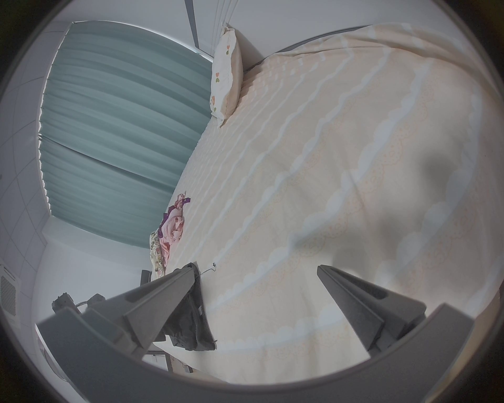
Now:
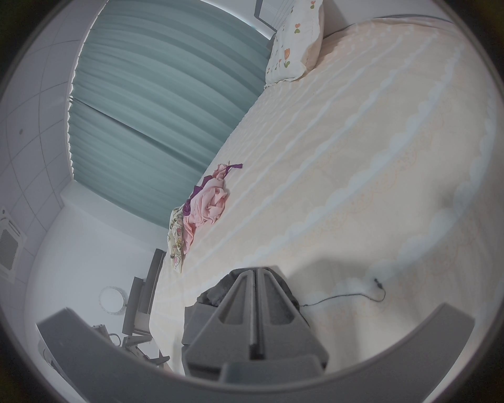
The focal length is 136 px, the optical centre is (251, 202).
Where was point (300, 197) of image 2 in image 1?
[203, 228]
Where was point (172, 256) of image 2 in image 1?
[156, 269]
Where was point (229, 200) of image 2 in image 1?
[184, 225]
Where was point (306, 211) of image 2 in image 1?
[203, 235]
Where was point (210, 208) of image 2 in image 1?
[174, 232]
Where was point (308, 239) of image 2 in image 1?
[203, 248]
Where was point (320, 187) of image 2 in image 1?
[207, 224]
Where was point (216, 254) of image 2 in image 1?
[180, 260]
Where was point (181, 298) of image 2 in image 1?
hidden
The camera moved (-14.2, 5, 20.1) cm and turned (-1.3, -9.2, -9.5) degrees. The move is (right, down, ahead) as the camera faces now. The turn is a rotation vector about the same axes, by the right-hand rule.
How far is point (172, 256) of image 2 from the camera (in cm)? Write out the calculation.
In image 1: (156, 269)
Lens distortion: too large to triangulate
Depth by eye ≈ 50.3 cm
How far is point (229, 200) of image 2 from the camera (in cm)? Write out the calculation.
In image 1: (184, 225)
Lens distortion: too large to triangulate
Depth by eye ≈ 36.6 cm
